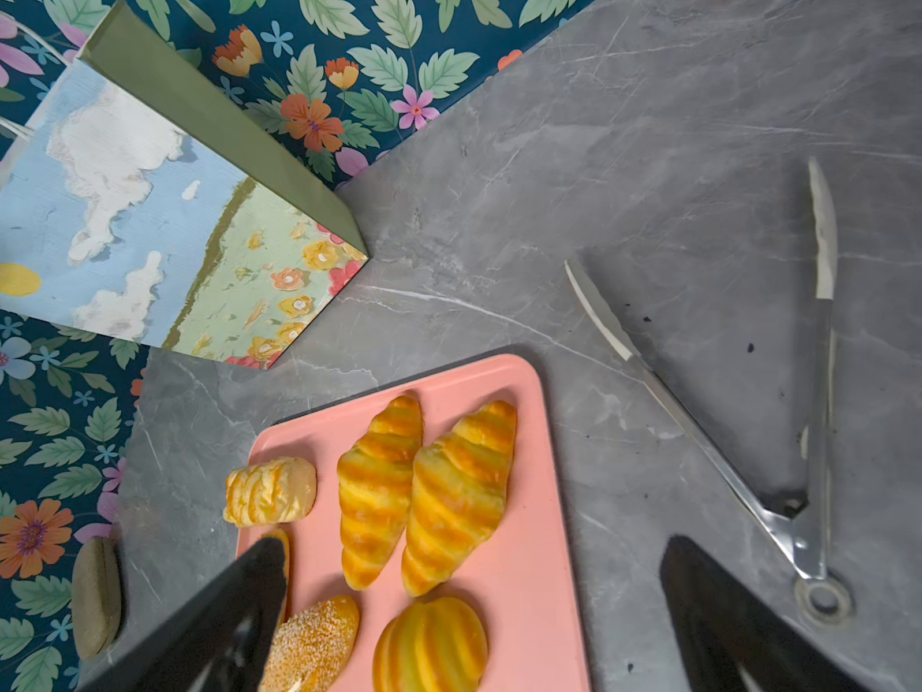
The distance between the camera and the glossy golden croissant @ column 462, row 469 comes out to 28cm.
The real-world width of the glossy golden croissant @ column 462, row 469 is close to 7cm.
